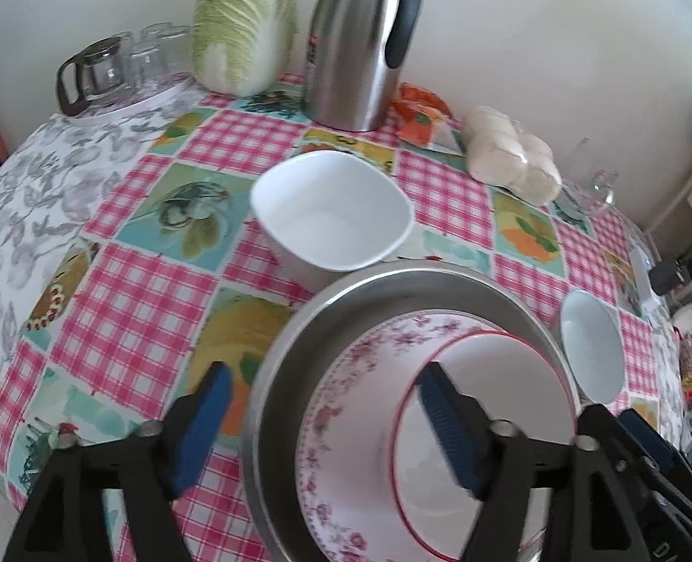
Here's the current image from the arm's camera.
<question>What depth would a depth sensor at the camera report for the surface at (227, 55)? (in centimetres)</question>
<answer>30.0</answer>
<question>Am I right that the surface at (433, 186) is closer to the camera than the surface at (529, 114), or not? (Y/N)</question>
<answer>Y</answer>
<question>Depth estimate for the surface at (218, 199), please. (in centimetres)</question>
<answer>27.7</answer>
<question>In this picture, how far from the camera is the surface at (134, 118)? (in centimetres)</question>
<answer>33.0</answer>
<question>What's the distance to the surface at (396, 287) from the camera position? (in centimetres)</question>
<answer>19.6</answer>
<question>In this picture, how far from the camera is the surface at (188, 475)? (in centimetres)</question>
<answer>6.0</answer>
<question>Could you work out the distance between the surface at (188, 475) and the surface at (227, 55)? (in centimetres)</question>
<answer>42.9</answer>
